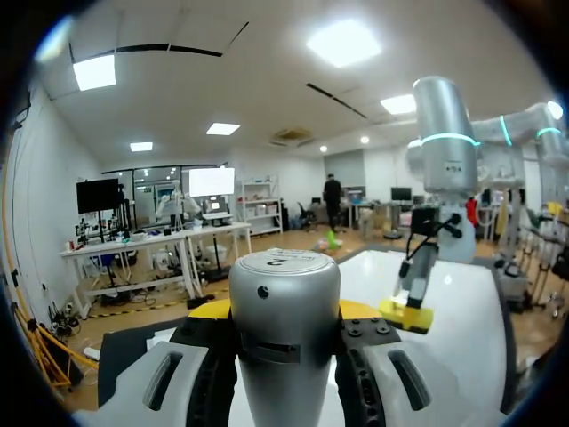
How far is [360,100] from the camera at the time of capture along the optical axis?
254.4 centimetres

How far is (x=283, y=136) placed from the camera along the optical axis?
4470mm

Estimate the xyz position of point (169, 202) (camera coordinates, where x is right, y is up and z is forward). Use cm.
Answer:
(-194.3, 28.8, 261.9)

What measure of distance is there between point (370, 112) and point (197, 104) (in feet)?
10.172

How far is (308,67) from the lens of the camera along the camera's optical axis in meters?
1.750

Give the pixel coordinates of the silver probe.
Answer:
(284, 277)

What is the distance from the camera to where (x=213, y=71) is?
1626mm

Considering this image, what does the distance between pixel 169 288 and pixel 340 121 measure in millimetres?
4288

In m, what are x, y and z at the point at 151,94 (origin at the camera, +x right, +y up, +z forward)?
(-1.918, 1.753, 1.652)

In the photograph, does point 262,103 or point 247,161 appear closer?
point 262,103

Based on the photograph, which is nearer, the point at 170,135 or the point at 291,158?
the point at 170,135

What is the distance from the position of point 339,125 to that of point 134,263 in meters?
5.294

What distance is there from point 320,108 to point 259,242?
321.9 centimetres

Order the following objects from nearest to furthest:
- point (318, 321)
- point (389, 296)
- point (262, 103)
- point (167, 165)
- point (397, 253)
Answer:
1. point (318, 321)
2. point (389, 296)
3. point (397, 253)
4. point (262, 103)
5. point (167, 165)

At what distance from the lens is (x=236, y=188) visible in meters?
5.038

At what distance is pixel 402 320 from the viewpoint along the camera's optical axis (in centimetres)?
22.9

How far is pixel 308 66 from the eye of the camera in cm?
173.5

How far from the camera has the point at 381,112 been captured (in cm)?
288.6
